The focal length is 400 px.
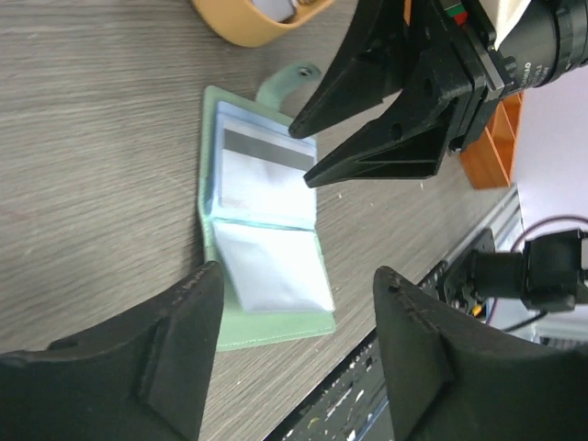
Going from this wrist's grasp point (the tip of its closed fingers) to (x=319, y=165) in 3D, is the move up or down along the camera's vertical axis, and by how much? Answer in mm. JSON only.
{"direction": "up", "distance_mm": 51}

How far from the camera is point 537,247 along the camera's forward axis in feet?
1.51

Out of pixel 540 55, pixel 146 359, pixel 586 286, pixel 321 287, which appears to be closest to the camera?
pixel 146 359

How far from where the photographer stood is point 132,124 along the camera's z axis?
21.1cm

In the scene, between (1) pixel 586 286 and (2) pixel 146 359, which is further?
(1) pixel 586 286

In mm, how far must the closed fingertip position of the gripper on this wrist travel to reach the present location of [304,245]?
133

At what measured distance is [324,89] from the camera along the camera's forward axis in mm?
227

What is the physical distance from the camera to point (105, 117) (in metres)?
0.20

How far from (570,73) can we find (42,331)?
0.78 meters

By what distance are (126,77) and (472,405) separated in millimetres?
215

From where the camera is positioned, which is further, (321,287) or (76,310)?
(321,287)

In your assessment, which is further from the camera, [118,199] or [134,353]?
[118,199]

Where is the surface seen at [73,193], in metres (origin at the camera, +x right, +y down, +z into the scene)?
(-0.104, -0.013, 0.188)

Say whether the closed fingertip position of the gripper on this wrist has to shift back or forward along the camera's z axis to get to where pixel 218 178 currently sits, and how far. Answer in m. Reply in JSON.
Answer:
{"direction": "forward", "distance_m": 0.088}

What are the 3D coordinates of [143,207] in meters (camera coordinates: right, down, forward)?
(-0.080, -0.007, 0.212)

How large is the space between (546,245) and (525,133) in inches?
13.20

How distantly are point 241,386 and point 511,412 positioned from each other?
0.728 ft

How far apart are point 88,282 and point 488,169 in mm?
512

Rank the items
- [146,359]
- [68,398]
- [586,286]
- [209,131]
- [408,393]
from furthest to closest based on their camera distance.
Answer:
[586,286], [209,131], [408,393], [146,359], [68,398]

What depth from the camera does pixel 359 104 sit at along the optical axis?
0.812 ft

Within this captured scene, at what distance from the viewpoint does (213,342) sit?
0.433 ft

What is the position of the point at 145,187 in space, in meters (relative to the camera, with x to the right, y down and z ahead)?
(-0.079, -0.017, 0.214)

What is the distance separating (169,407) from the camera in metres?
0.09

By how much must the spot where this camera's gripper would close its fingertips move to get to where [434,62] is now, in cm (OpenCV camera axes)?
(5.4, -8.1, 0.5)

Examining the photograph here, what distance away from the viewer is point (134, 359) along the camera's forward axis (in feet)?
0.23

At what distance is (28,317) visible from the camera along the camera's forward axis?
0.565 feet

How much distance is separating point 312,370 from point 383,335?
19.1 cm
